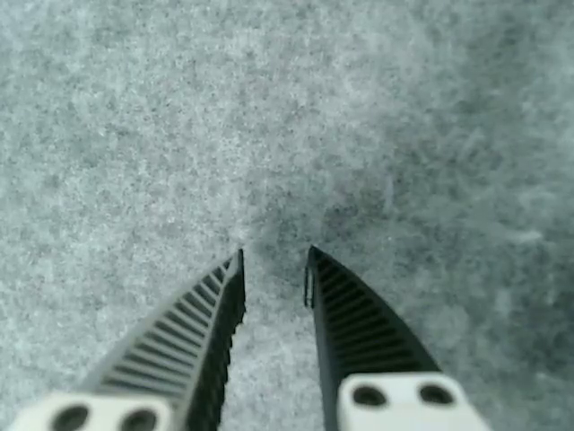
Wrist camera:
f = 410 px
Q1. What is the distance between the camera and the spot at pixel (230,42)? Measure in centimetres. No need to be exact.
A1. 12 cm

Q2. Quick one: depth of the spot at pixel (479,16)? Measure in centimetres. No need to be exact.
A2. 10 cm

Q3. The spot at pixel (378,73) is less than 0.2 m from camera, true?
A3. Yes

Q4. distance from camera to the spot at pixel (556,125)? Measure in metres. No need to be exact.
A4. 0.10 m

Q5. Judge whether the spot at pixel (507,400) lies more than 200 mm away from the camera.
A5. No

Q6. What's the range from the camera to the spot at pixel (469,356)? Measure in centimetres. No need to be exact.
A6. 11 cm

